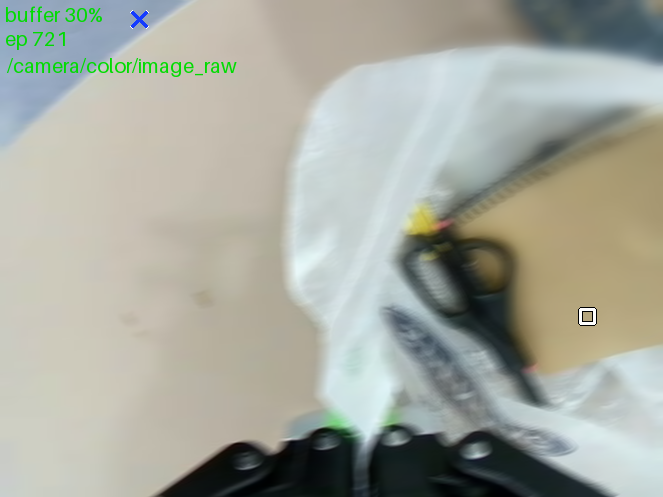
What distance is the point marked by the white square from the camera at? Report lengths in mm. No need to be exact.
277 mm

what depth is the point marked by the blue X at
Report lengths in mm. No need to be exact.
1238 mm

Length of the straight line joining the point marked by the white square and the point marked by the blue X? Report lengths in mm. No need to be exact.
1350 mm

